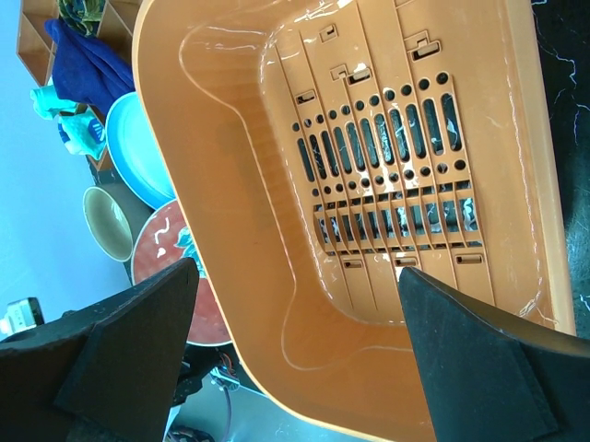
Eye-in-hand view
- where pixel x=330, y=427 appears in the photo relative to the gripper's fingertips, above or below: below
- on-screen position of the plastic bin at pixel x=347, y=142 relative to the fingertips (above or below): above
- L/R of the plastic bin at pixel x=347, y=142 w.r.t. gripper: right
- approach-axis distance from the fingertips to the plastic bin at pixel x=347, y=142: 9.0 in
